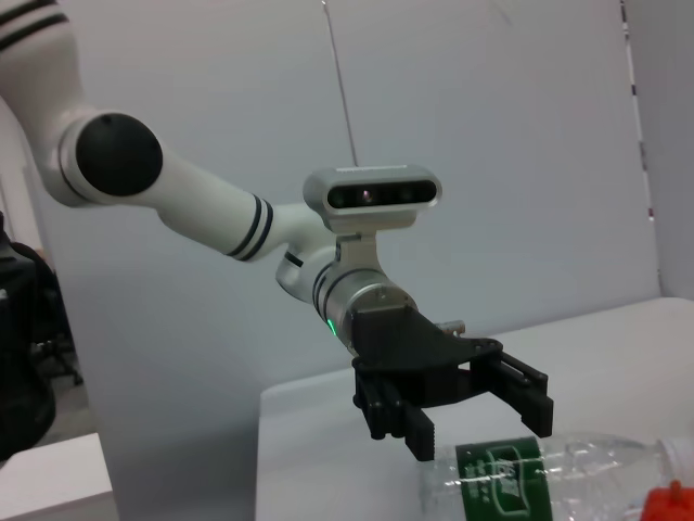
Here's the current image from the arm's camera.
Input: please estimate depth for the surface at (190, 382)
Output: 88 centimetres.
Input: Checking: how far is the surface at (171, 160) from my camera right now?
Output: 50 centimetres.
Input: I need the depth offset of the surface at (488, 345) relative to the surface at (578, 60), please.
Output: -46 centimetres.
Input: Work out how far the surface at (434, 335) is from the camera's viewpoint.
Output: 43 centimetres.
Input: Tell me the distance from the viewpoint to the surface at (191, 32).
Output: 82 centimetres.
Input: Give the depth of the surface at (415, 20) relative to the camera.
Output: 86 centimetres.
